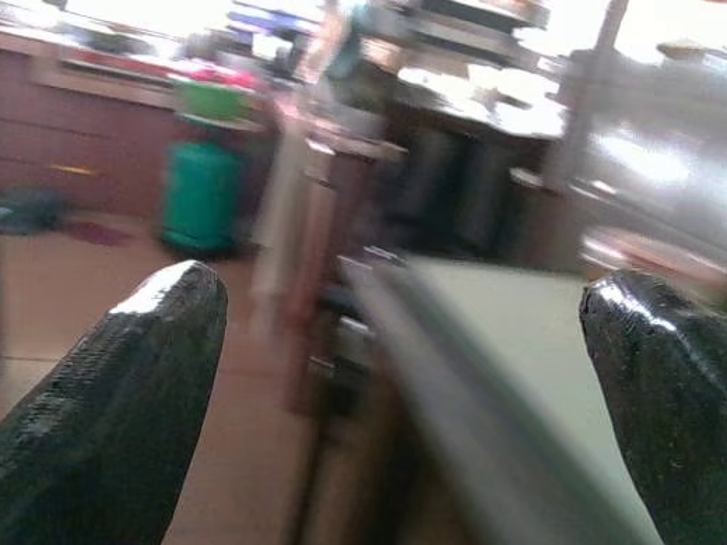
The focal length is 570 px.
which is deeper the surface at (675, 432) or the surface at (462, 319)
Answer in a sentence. That's the surface at (462, 319).
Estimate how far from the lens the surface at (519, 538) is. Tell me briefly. 9.5 inches from the camera.
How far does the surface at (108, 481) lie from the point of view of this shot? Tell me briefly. About 2.5 inches from the camera.
